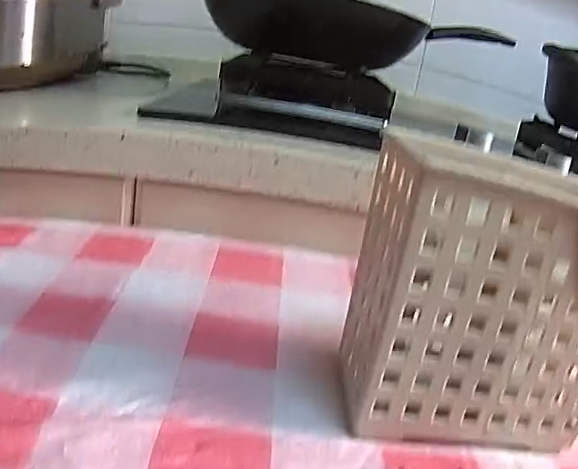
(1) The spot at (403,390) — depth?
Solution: ~26.1 cm.
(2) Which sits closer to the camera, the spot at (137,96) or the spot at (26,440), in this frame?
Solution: The spot at (26,440).
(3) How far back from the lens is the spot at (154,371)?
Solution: ~30.0 cm.
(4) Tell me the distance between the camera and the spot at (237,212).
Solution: ~49.0 cm.
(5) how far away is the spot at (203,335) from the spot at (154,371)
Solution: ~5.3 cm.
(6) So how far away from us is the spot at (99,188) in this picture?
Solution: ~48.3 cm.
